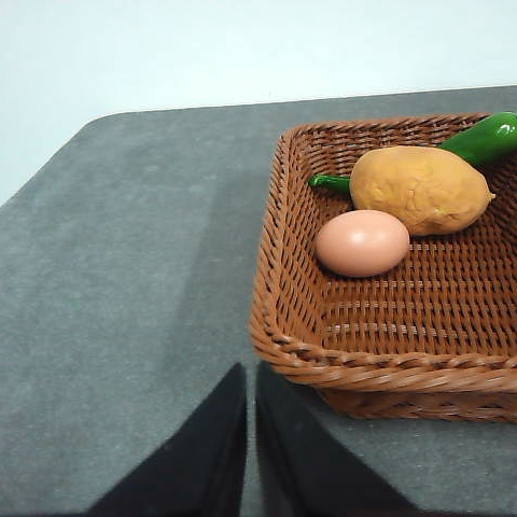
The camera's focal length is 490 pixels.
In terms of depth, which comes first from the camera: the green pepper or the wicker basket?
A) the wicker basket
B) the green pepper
A)
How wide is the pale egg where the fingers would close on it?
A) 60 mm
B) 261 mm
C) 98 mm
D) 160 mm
A)
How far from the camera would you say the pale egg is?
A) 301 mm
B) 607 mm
A)
